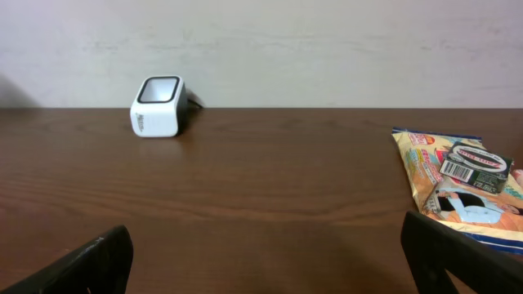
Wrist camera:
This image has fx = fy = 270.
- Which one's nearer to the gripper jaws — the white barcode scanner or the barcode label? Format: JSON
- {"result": "barcode label"}
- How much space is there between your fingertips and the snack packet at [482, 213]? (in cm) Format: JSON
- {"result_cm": 30.2}
